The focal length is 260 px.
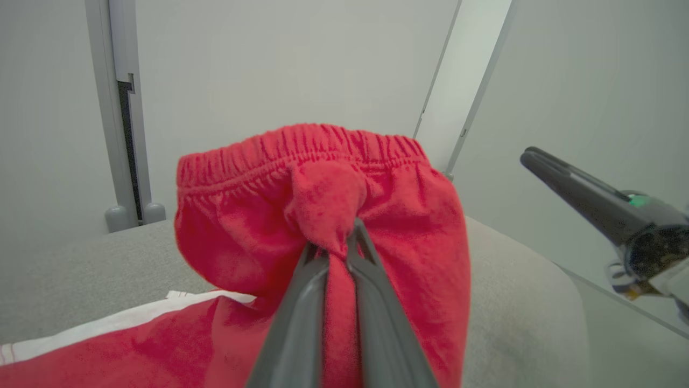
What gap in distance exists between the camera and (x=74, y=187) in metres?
0.480

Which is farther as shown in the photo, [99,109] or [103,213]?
[103,213]

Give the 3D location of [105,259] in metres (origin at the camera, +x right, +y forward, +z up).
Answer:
(-0.232, 0.248, -0.052)

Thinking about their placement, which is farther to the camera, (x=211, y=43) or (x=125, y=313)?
(x=211, y=43)

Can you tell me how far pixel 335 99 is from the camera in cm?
84.6

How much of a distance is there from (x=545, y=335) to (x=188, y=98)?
0.722 metres

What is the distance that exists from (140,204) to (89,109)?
21.1cm

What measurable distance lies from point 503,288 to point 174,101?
0.678 m

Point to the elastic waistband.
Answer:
(302,143)

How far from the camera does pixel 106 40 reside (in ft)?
1.371

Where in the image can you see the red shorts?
[237,237]

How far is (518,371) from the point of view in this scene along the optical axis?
0.823 feet

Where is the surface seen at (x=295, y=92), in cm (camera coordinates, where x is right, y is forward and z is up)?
(-13.5, 73.2, 31.5)

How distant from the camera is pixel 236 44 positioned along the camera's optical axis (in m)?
0.569

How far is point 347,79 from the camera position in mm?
838

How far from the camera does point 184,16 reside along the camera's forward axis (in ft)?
1.565

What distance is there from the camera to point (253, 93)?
0.649 m

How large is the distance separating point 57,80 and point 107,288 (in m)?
0.421

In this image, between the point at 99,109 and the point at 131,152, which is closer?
the point at 99,109
